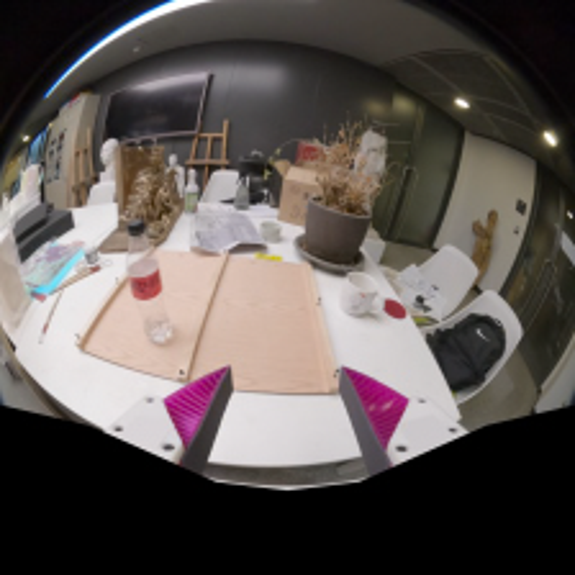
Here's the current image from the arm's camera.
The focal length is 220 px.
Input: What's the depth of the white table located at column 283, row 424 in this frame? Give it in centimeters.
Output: 31.6 centimeters
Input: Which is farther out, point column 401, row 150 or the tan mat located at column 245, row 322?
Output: Point column 401, row 150
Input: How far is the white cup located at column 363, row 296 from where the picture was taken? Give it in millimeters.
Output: 525 millimeters
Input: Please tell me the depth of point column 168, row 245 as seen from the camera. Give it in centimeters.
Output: 71.8 centimeters
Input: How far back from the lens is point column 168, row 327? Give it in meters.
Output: 0.387 meters
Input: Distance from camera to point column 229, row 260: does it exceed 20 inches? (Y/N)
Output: Y
